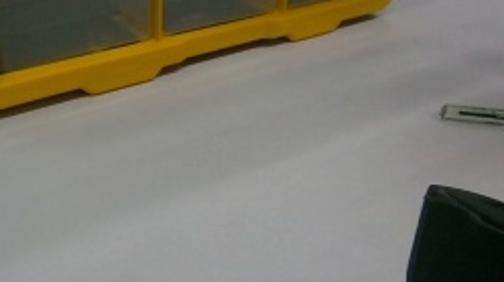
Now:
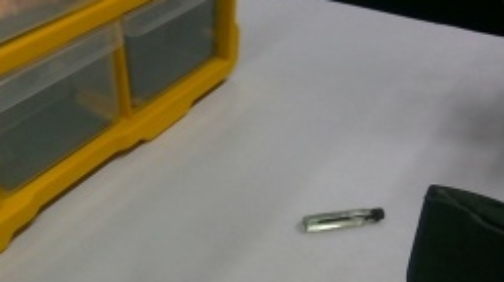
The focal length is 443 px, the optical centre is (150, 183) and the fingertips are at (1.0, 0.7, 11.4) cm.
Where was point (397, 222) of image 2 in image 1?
out of view
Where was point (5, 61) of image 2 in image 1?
out of view
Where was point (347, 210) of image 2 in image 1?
[493, 108]
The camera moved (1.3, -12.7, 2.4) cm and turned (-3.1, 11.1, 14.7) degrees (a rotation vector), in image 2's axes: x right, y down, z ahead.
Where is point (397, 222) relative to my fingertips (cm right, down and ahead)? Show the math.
Match in image 1: out of view, so can't triangulate
Estimated depth: about 28.7 cm
Right of the camera = (x - centre x) * depth / focal length = (397 - 150) * 28.7 / 443 = 16.0 cm
Down from the camera = (y - centre y) * depth / focal length = (222 - 183) * 28.7 / 443 = 2.5 cm
Offset = (right, down, depth) - fingertips = (16.0, 2.5, 28.7) - (1.0, 0.7, 11.4) = (15.0, 1.8, 17.3) cm
Between the fingers? no
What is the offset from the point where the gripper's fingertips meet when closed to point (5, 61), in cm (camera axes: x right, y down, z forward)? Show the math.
Match in image 1: out of view, so can't triangulate
Estimated depth: about 24.1 cm
Right of the camera = (x - centre x) * depth / focal length = (5 - 150) * 24.1 / 443 = -7.9 cm
Down from the camera = (y - centre y) * depth / focal length = (61 - 183) * 24.1 / 443 = -6.6 cm
Offset = (right, down, depth) - fingertips = (-7.9, -6.6, 24.1) - (1.0, 0.7, 11.4) = (-8.9, -7.3, 12.7) cm
Between the fingers? no
